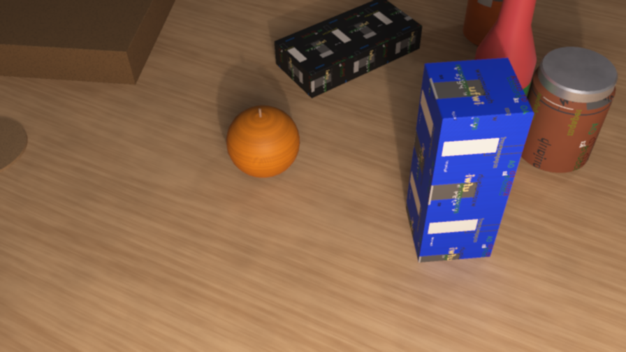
Between the box at <464, 156> and the jar at <568, 107>, the object deeper in the scene is the jar.
Between pixel <249, 331> and pixel <309, 14>, the object deeper in the scene is pixel <309, 14>.
Between pixel <121, 265> and pixel <302, 0>, the object deeper in the scene is pixel <302, 0>.
Between pixel <446, 63> and pixel <69, 112>, the object deeper in the scene is pixel <69, 112>.
Along the camera's viewing axis, pixel <521, 12> is 612mm out.
distance from the box at <464, 156> to the jar at <568, 107> is roughly 182mm
